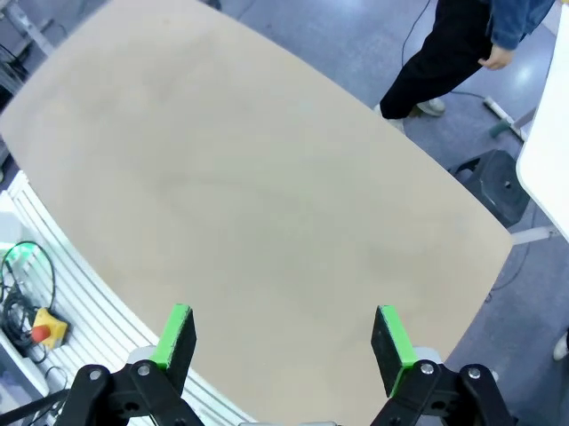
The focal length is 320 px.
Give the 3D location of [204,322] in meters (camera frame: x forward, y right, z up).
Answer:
(0.527, -0.141, -0.179)

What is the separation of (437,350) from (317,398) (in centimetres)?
24.1

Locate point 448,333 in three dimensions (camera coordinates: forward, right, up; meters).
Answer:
(0.532, 0.309, -0.217)

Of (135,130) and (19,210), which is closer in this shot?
(135,130)

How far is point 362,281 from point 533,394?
72.35 inches

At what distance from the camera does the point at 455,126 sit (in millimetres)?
1600

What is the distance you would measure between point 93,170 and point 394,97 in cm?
121.5

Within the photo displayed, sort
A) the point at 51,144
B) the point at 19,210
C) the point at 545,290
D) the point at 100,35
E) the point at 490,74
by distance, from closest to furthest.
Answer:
1. the point at 51,144
2. the point at 100,35
3. the point at 19,210
4. the point at 545,290
5. the point at 490,74

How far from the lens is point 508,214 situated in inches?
41.68

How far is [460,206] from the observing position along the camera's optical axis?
1.904 ft

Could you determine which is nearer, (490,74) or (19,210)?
(19,210)

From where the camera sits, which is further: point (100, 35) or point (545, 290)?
point (545, 290)

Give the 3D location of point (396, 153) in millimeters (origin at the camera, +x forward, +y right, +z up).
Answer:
(595, 215, 130)

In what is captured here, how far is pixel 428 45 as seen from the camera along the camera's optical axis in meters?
0.920

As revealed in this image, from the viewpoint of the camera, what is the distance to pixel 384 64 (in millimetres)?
1659

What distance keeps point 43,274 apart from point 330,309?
0.718 m

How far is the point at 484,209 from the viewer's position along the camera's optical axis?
1.910 ft

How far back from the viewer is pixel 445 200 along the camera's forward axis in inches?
22.88

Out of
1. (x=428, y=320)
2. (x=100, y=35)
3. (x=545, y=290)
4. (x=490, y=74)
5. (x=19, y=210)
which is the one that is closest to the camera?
(x=428, y=320)

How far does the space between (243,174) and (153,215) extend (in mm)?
183

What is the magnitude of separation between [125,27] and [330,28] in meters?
1.421

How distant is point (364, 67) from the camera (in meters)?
1.647

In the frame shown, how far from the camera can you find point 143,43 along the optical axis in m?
0.630
